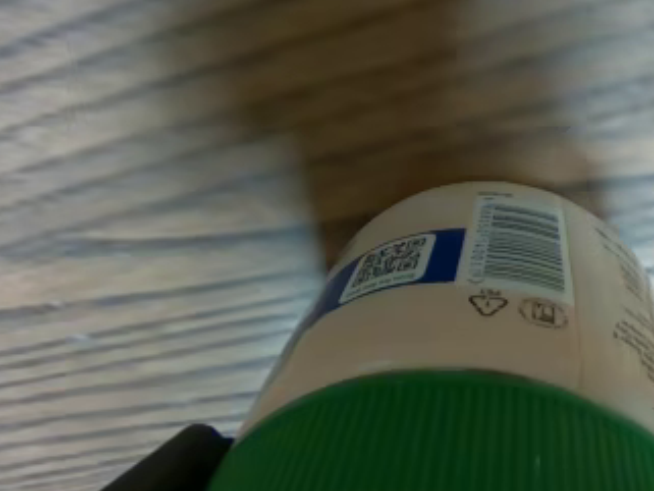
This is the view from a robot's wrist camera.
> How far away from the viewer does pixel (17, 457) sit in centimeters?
About 17.6cm.
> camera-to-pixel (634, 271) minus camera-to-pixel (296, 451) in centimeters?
3.8cm more distance.
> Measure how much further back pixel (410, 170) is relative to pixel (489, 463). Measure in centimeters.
Close to 7.0cm.
